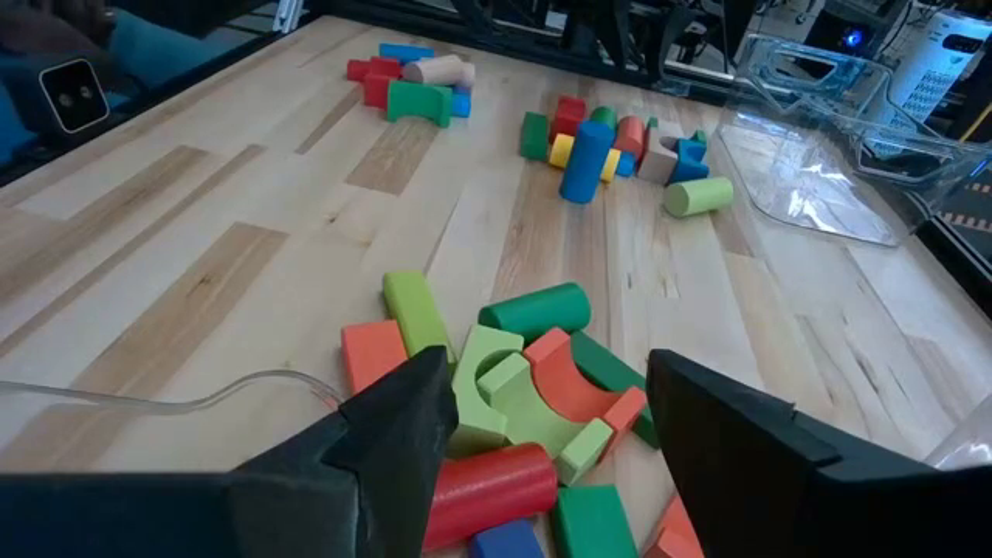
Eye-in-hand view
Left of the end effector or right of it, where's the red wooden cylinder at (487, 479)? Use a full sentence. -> In the photo, the red wooden cylinder at (487, 479) is found to the left of the gripper.
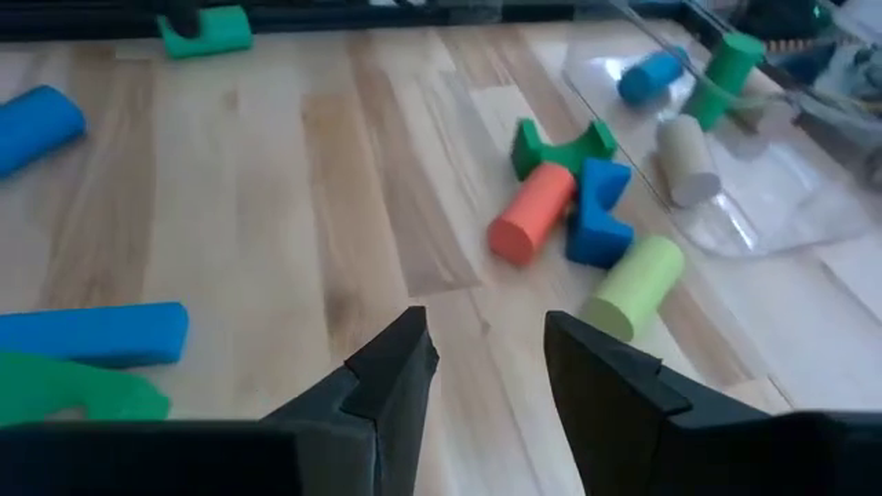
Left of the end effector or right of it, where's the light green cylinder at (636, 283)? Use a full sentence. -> In the photo, the light green cylinder at (636, 283) is found to the right of the gripper.
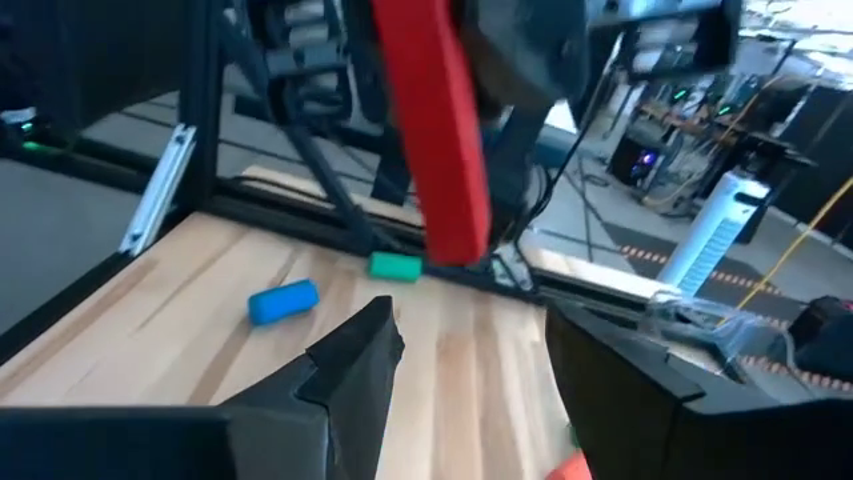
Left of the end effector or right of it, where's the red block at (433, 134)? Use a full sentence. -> In the photo, the red block at (433, 134) is found to the left of the gripper.
